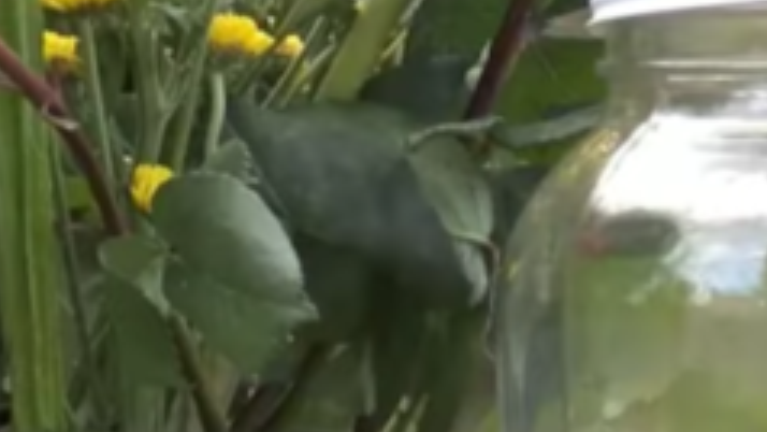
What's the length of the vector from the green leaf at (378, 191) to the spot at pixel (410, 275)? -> approximately 0.9 inches
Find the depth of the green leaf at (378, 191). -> approximately 37.5 inches
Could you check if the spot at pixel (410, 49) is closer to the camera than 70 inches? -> yes
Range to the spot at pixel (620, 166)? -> approximately 39.2 inches
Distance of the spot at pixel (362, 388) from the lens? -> approximately 39.4 inches
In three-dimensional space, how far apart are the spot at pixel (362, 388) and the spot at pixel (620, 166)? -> approximately 3.2 inches
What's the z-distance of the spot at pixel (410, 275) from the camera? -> approximately 38.0 inches
